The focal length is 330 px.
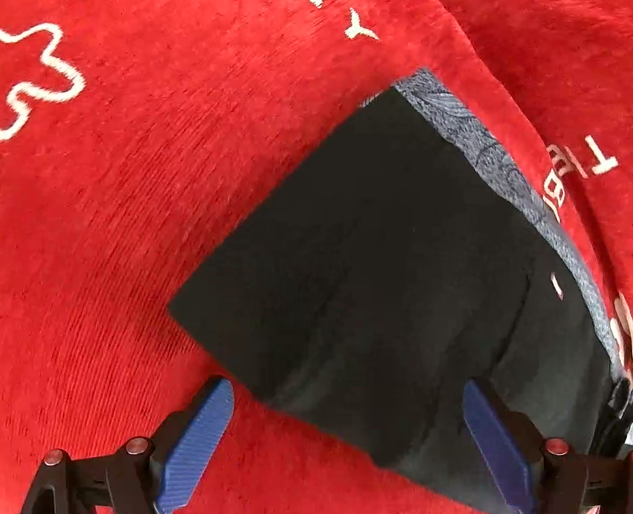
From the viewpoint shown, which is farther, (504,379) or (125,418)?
(504,379)

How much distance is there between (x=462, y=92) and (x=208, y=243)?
0.193m

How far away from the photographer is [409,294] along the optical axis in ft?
0.440

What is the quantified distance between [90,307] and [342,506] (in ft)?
0.474

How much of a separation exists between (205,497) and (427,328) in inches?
4.85

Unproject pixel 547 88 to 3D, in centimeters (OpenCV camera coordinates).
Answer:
(16.5, -13.1, 17.5)

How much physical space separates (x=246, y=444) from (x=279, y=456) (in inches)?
0.62

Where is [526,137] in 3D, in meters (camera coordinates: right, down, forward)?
(0.155, -0.095, 0.200)

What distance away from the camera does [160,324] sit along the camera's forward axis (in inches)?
4.51

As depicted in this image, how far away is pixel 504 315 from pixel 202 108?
176 millimetres

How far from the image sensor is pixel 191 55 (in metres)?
0.126

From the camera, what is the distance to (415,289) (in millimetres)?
135

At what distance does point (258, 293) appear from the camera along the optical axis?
117mm

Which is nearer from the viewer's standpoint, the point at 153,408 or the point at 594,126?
the point at 153,408

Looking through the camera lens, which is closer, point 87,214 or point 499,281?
point 87,214

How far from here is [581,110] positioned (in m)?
0.166

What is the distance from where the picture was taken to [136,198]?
0.379 ft

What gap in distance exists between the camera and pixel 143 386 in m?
0.109

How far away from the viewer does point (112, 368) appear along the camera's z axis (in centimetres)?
10.4

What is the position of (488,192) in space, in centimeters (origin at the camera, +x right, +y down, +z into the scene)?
(9.2, -3.7, 15.9)

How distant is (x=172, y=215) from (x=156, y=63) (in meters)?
0.076
